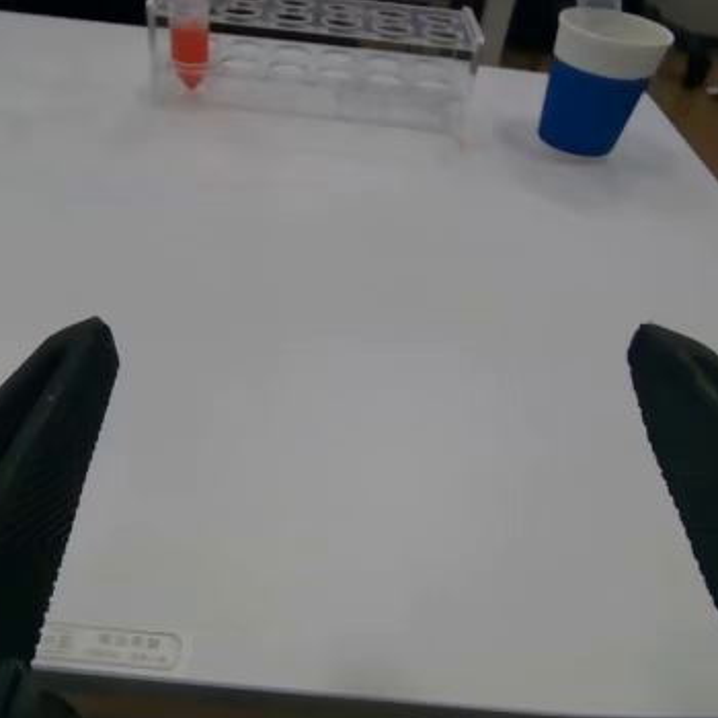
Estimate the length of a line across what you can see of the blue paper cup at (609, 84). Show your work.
Actual size ≈ 6.4 cm
Opposite edges: (550, 74), (643, 91)
Apparent size = √((643 − 550)² + (91 − 74)²) = 95 px
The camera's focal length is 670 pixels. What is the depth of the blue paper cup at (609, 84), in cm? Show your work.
Depth = focal length × actual size ÷ apparent size = 670 × 6.4 ÷ 95 = 45.1 cm
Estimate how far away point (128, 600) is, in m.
0.228
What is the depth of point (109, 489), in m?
0.259
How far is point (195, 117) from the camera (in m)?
0.497
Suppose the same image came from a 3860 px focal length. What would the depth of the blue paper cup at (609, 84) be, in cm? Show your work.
Depth = focal length × actual size ÷ apparent size = 3860 × 6.4 ÷ 95 = 260.0 cm
